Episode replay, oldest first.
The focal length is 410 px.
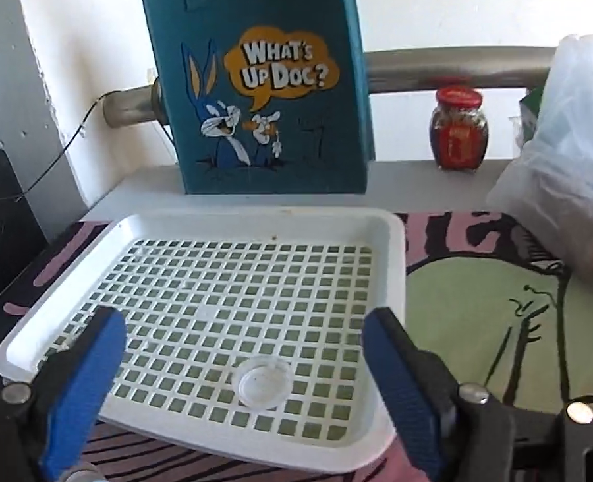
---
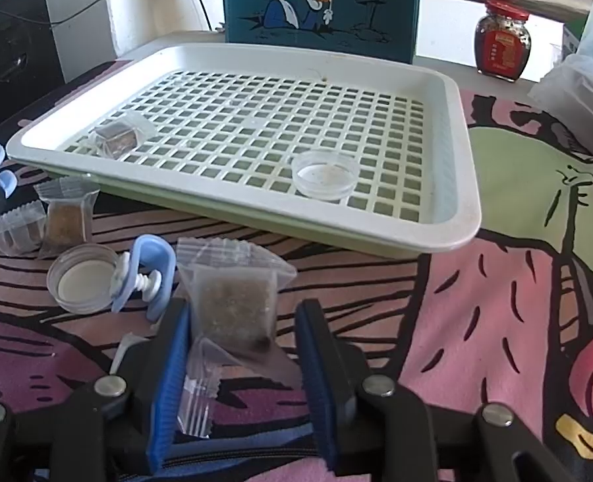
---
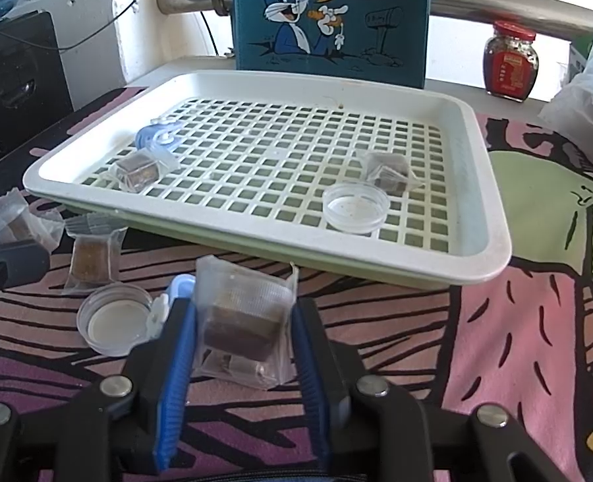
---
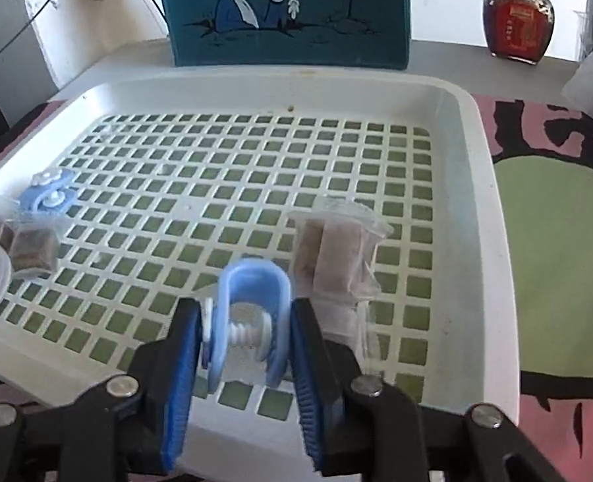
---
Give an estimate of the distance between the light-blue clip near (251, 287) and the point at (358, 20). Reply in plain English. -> Between the light-blue clip near (251, 287) and the point at (358, 20), the distance is 318 mm.
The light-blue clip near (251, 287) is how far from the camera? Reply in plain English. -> From the lens, the light-blue clip near (251, 287) is about 125 mm away.
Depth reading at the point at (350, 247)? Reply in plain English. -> The range from the camera to the point at (350, 247) is 143 mm.
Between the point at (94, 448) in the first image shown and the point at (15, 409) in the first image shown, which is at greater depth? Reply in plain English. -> Between the point at (94, 448) in the first image shown and the point at (15, 409) in the first image shown, the object deeper in the scene is the point at (94, 448) in the first image shown.
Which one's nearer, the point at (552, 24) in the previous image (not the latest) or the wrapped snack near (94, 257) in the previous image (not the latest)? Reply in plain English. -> Measured from the camera, the closer of the point at (552, 24) in the previous image (not the latest) and the wrapped snack near (94, 257) in the previous image (not the latest) is the wrapped snack near (94, 257) in the previous image (not the latest).
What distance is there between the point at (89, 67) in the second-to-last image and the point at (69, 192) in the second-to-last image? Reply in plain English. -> A straight line from the point at (89, 67) in the second-to-last image to the point at (69, 192) in the second-to-last image would be 424 mm long.
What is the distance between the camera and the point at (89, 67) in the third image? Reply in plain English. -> From where the picture was taken, the point at (89, 67) in the third image is about 525 mm away.
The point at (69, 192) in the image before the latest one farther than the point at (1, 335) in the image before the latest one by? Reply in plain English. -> Seen from the camera, the point at (69, 192) in the image before the latest one lies further off than the point at (1, 335) in the image before the latest one by about 46 mm.
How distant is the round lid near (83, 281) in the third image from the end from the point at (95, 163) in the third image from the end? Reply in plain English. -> The segment joining the point at (95, 163) in the third image from the end and the round lid near (83, 281) in the third image from the end has a length of 70 mm.
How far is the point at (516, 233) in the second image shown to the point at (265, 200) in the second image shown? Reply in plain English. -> The 3D distance between the point at (516, 233) in the second image shown and the point at (265, 200) in the second image shown comes to 164 mm.
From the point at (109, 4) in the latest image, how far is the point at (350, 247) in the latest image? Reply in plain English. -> As the crow flies, the point at (109, 4) in the latest image to the point at (350, 247) in the latest image is 575 mm.
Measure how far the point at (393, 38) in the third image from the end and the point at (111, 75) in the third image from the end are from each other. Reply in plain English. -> The actual distance between the point at (393, 38) in the third image from the end and the point at (111, 75) in the third image from the end is close to 333 mm.
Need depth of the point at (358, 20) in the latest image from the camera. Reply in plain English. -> In camera coordinates, the point at (358, 20) in the latest image has a depth of 341 mm.
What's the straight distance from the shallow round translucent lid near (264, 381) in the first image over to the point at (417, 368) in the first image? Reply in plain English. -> The point at (417, 368) in the first image lies at a distance from the shallow round translucent lid near (264, 381) in the first image of about 197 mm.
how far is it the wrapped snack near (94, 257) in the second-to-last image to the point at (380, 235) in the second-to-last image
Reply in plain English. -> The vector from the wrapped snack near (94, 257) in the second-to-last image to the point at (380, 235) in the second-to-last image has a length of 163 mm.
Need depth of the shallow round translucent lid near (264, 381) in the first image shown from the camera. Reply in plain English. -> The estimated depth of the shallow round translucent lid near (264, 381) in the first image shown from the camera is 269 mm.
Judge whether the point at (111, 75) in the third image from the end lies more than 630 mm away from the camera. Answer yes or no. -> No.
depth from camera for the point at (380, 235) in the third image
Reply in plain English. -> The distance from the camera to the point at (380, 235) in the third image is 234 mm.
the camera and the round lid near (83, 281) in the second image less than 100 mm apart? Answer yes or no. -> No.
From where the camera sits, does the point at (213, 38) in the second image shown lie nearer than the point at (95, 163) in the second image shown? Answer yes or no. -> No.
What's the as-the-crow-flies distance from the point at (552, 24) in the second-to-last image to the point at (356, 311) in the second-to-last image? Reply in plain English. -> The Euclidean distance from the point at (552, 24) in the second-to-last image to the point at (356, 311) in the second-to-last image measures 538 mm.
